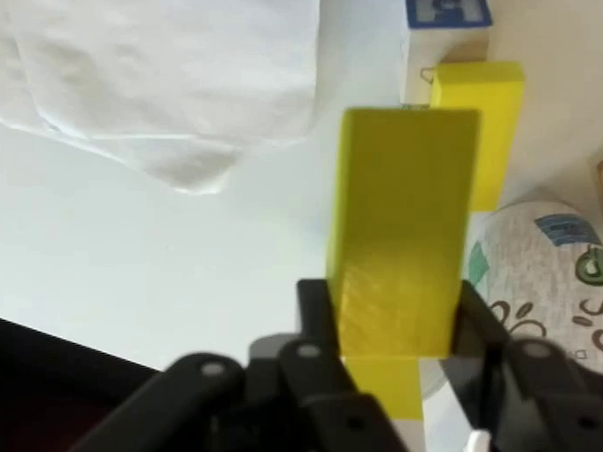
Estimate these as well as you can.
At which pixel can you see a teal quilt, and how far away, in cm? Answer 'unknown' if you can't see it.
unknown

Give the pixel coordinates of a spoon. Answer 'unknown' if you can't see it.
unknown

Where in the image do you see a yellow block, and how far from the camera (in cm)? Answer 'unknown' if you can't see it.
(404,206), 15.4 cm

